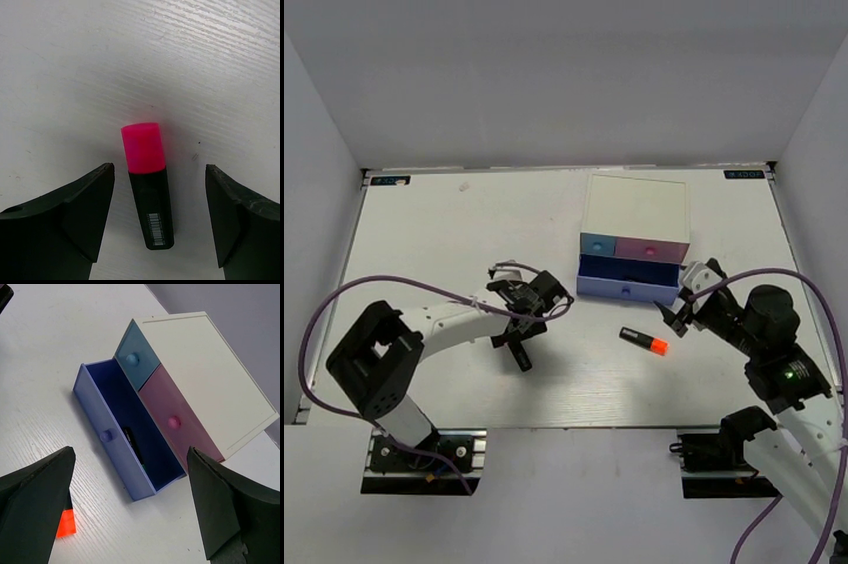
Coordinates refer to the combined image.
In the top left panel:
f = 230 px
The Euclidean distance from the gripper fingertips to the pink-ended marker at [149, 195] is 1.1in.
